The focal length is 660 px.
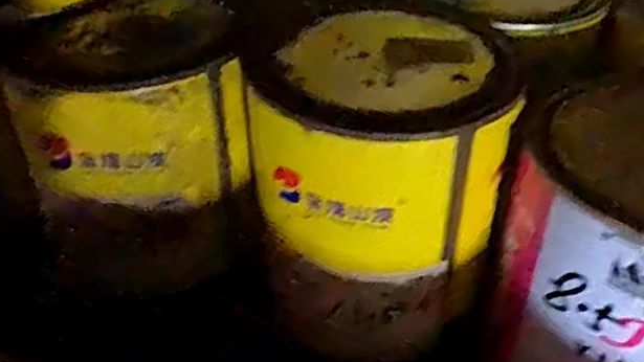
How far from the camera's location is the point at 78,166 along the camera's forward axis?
241 mm

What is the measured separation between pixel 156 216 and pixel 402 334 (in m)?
0.107

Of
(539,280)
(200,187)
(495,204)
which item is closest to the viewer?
(539,280)

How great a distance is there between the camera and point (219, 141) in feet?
0.826

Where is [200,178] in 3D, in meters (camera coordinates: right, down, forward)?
(-0.046, -0.001, 0.257)

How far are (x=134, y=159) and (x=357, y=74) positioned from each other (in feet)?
0.277

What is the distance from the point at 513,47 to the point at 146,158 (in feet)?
0.464

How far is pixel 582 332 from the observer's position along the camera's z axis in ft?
0.675

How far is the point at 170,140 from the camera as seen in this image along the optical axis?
0.239 m

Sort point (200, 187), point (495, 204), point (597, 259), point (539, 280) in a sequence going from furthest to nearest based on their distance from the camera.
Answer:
point (200, 187) → point (495, 204) → point (539, 280) → point (597, 259)

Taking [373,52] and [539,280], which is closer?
[539,280]

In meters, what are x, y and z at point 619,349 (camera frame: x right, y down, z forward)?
(0.093, 0.053, 0.201)

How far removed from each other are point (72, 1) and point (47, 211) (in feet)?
0.267

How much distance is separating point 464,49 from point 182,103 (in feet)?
0.338

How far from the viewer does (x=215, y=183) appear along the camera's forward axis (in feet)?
0.863

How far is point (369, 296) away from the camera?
24.2 centimetres

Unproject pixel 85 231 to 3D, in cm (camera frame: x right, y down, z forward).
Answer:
(-9.1, 1.9, 26.4)

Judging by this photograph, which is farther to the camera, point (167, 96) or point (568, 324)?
point (167, 96)

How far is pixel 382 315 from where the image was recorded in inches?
9.70

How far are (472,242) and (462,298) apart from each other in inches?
1.10

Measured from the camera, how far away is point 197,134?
0.798 ft

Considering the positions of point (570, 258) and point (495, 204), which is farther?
point (495, 204)

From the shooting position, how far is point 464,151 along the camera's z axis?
205 mm
